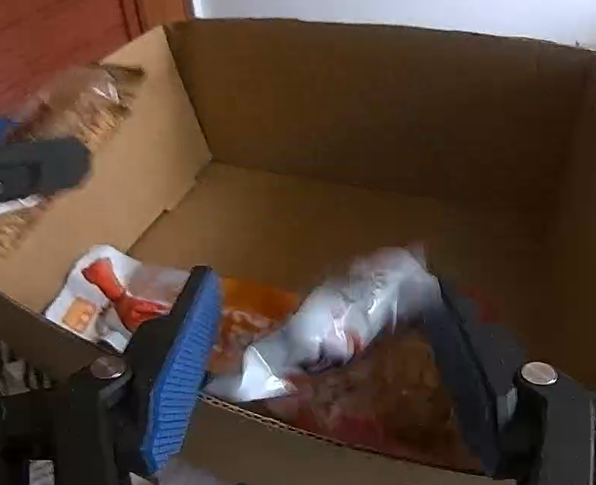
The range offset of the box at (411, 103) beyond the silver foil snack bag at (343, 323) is 18 cm.
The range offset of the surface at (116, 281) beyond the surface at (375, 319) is 17 cm.
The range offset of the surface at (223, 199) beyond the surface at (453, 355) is 26 cm.
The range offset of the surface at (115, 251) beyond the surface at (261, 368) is 18 cm.
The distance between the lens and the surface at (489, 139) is 27 cm.
